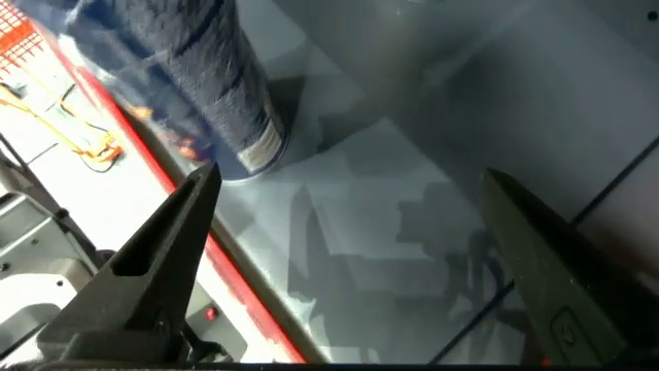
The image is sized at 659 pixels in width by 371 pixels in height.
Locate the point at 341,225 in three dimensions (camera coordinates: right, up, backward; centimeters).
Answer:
(0.8, -2.4, -20.1)

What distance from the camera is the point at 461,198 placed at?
20.5 cm

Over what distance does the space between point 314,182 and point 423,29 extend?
0.14m

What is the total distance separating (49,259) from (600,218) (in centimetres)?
45.4

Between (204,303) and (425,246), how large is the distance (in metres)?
0.84

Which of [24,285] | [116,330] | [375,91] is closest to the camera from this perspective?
[116,330]

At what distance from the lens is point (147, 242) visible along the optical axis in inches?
3.33

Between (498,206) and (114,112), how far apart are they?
0.23 meters

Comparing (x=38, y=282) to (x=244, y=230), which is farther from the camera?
(x=38, y=282)

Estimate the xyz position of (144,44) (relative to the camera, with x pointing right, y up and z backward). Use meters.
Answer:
(-0.045, 0.034, -0.083)

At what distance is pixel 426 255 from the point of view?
196mm

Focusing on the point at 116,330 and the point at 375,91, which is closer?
the point at 116,330

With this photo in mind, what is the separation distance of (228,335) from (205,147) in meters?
0.84

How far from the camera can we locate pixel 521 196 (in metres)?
0.10

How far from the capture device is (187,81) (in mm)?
101

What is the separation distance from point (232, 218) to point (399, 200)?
10.1 cm

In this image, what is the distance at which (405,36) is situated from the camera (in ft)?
0.78

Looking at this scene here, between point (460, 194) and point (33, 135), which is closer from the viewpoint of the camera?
point (460, 194)

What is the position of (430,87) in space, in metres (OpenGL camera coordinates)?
(0.069, 0.065, -0.226)

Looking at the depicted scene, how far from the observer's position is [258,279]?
7.63 inches

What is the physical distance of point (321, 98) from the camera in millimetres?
224

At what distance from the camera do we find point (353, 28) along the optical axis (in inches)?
9.39

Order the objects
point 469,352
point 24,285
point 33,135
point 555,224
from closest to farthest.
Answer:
1. point 555,224
2. point 469,352
3. point 24,285
4. point 33,135
